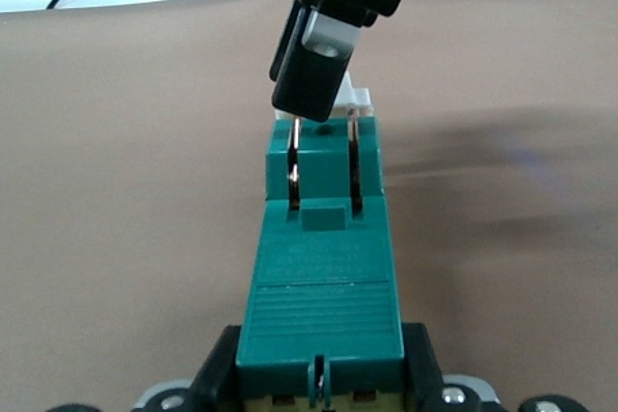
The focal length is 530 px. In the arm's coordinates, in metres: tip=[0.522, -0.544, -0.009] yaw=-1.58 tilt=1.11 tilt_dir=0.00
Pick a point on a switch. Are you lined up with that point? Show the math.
Switch: pixel (324, 292)
Where the gripper would land if lowered vertically: (326, 353)
Offset right in the picture ~ 0.002 m
Offset up in the picture ~ -0.005 m, ignoring height (the point only appears above the landing spot because of the viewpoint)
Picture right, in the arm's axes = (cos(yaw), sin(yaw)) = (cos(-1.58), sin(-1.58)) = (-0.009, -1.000)
Picture up, in the arm's axes = (-sin(yaw), cos(yaw)) = (1.000, -0.009)
Move = offset right * picture right + offset up * picture up = 0.002 * (-0.009, -1.000) + (-0.005) * (1.000, -0.009) = (-0.005, -0.002) m
New position = tip + move = (0.522, -0.544) + (-0.005, -0.002) = (0.517, -0.546) m
Distance to move = sqrt((-0.005)**2 + (-0.002)**2) = 0.005 m
Lined up (within 0.02 m)? 0.005 < 0.02, so yes
